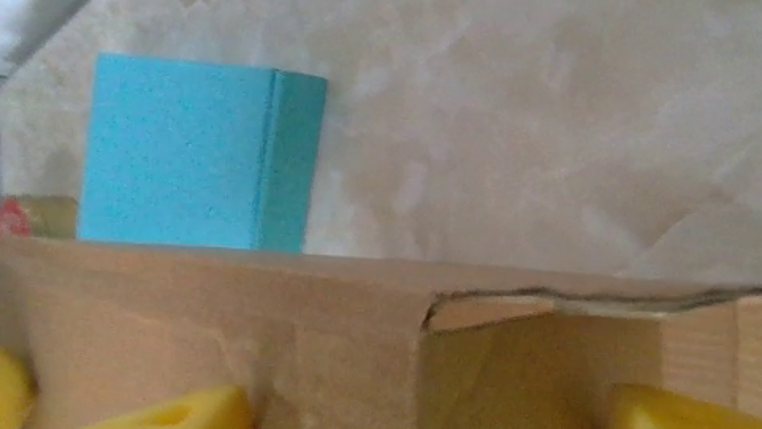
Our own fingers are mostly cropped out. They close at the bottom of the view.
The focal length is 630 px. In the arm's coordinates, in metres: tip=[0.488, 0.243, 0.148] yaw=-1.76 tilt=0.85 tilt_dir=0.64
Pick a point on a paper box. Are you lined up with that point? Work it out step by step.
Paper box: at (349, 334)
Spot straight below the gripper: (430, 416)
Gap right in the picture ≈ 0.002 m
Gap up in the picture ≈ 0.015 m
Picture right, in the arm's axes = (cos(yaw), sin(yaw)) = (cos(-1.76), sin(-1.76)) = (-0.188, -0.982)
Picture up, in the arm's axes = (-sin(yaw), cos(yaw)) = (0.982, -0.188)
Move = gap right × picture right + gap up × picture up = 0.002 × (-0.188, -0.982) + 0.015 × (0.982, -0.188) = (0.014, -0.005) m
Target = tip + move = (0.488, 0.243) + (0.014, -0.005) = (0.502, 0.238) m
Length of the move = √(0.014² + (-0.005)²) = 0.015 m
Lined up (within 0.02 m)? 0.015 < 0.02, so yes
